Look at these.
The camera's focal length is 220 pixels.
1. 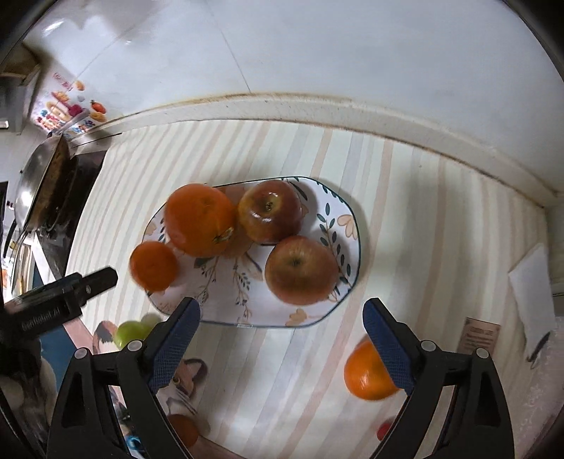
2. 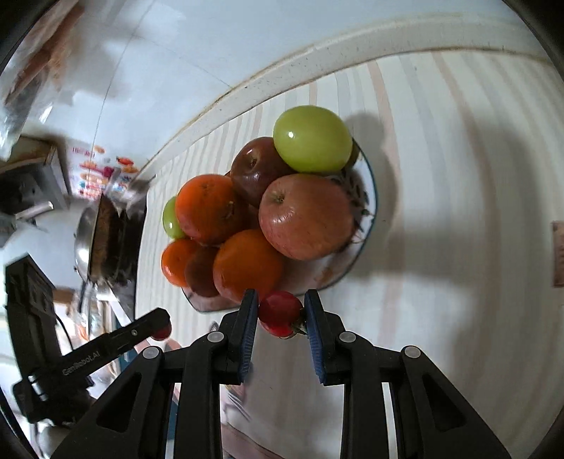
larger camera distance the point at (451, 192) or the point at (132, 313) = the point at (132, 313)
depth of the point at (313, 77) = 9 inches
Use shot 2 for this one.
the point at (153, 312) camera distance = 6 inches
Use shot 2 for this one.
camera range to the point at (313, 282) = 6 inches
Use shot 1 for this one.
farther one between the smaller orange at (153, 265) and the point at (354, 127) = the point at (354, 127)
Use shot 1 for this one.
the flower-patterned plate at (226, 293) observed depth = 9 inches
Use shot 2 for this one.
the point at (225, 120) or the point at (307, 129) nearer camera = the point at (307, 129)
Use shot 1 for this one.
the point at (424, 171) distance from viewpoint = 9 inches
